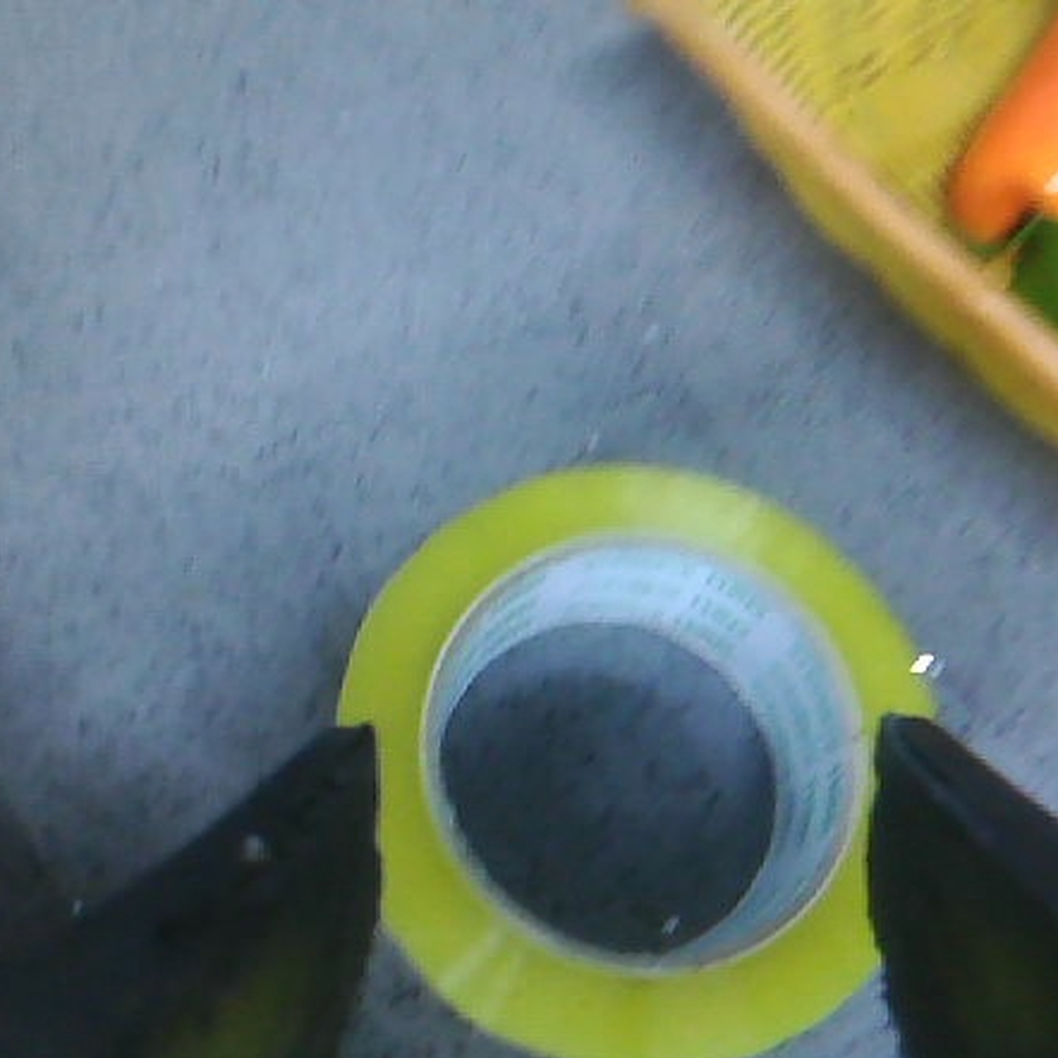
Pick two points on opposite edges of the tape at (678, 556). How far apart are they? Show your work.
Real size ≈ 10.5 cm
Edges: (558, 1056), (688, 474)
Apparent size = √((688 - 558)² + (1056 - 474)²) = 596 px
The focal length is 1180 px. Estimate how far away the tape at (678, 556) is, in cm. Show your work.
Distance from the camera = focal length × real size / apparent size = 1180 × 10.5 / 596 = 20.8 cm
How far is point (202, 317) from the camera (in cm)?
27.5
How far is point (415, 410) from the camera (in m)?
0.276
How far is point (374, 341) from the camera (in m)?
0.280
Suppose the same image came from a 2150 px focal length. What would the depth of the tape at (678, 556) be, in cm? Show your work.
Distance from the camera = focal length × real size / apparent size = 2150 × 10.5 / 596 = 37.9 cm
